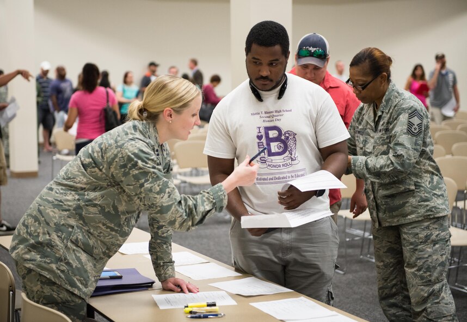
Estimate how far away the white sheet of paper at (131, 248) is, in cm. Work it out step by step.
Edges: (119, 249), (148, 248)
True span across the line of sight ≈ 14.7 cm
Apparent span = √((148 − 119)² + (249 − 248)²) = 29 px
Focal length ≈ 570 px
Distance from the camera = focal length × true span ÷ apparent span = 570 × 14.7 ÷ 29 = 288.9 cm
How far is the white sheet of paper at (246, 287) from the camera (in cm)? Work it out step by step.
Edges: (210, 284), (292, 290)
True span across the line of sight ≈ 32.0 cm
Apparent span = √((292 − 210)² + (290 − 284)²) = 82 px
Distance from the camera = focal length × true span ÷ apparent span = 570 × 32.0 ÷ 82 = 222.4 cm
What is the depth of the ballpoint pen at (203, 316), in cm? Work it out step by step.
Edges: (186, 316), (224, 315)
True span across the line of sight ≈ 12.6 cm
Apparent span = √((224 − 186)² + (316 − 315)²) = 38 px
Distance from the camera = focal length × true span ÷ apparent span = 570 × 12.6 ÷ 38 = 189.0 cm
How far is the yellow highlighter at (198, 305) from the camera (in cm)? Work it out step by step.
Edges: (184, 306), (216, 303)
True span across the line of sight ≈ 11.2 cm
Apparent span = √((216 − 184)² + (306 − 303)²) = 32 px
Distance from the camera = focal length × true span ÷ apparent span = 570 × 11.2 ÷ 32 = 199.5 cm
